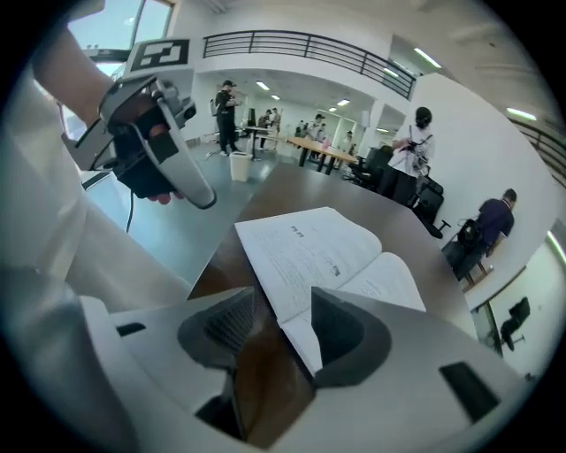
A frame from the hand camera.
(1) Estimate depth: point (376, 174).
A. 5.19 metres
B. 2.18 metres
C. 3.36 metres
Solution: B
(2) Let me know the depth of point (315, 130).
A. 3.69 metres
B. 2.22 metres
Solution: A
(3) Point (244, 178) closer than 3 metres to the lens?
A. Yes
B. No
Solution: A
